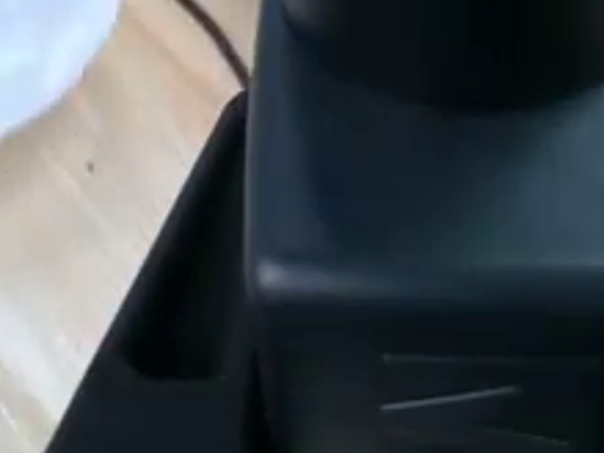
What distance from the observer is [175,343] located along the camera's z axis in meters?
0.089

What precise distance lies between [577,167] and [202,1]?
42.0cm

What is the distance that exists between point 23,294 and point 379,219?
0.262 m

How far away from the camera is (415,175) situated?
7.0cm

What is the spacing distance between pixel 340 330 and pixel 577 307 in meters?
0.018

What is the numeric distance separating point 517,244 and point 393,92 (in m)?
0.017

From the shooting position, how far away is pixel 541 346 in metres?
0.070

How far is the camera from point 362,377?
7.3 centimetres

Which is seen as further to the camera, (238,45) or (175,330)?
(238,45)

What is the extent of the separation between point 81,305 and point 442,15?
26.6 cm

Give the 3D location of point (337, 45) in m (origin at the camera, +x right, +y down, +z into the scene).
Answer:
(0.003, -0.015, 0.074)

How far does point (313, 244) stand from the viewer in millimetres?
68

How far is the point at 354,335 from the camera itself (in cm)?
6.9

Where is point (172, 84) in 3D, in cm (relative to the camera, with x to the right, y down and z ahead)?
(-5.8, -6.5, 41.3)

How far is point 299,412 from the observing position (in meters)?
0.077

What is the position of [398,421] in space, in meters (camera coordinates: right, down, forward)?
(0.008, 0.016, 0.078)

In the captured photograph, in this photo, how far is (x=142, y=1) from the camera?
451 mm

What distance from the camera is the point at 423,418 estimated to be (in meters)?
0.077

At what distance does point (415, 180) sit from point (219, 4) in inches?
16.53
